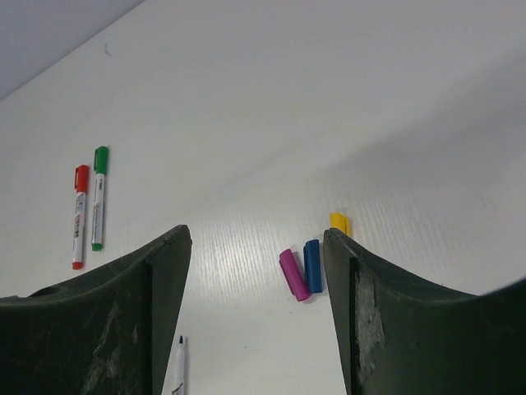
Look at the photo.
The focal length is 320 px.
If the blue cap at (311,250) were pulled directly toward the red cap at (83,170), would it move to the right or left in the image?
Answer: left
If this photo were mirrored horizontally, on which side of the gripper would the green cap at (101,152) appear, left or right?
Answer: right
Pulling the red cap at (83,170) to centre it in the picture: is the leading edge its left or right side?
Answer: right
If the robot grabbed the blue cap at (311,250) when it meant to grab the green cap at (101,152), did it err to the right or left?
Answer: right
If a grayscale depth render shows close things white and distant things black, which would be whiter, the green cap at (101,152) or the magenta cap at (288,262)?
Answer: the magenta cap
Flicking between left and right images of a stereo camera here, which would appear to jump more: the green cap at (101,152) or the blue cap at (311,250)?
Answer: the blue cap
